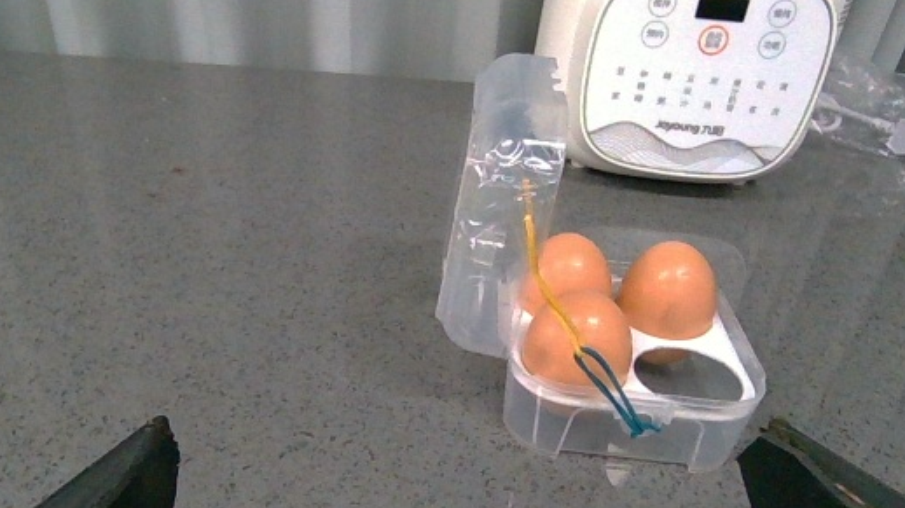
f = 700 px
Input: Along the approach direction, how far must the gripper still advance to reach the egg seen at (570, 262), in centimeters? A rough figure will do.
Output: 19 centimeters
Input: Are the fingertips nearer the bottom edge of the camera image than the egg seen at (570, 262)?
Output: yes
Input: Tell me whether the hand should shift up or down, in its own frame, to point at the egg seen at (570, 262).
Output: down
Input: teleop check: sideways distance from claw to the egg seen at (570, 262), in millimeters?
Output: 67 millimeters right
